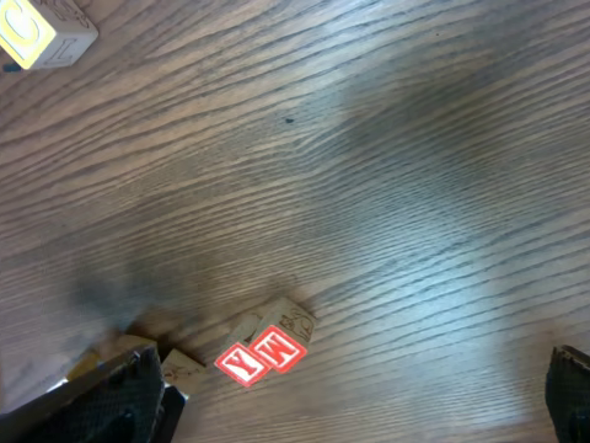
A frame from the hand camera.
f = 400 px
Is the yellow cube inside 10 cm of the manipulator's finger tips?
no

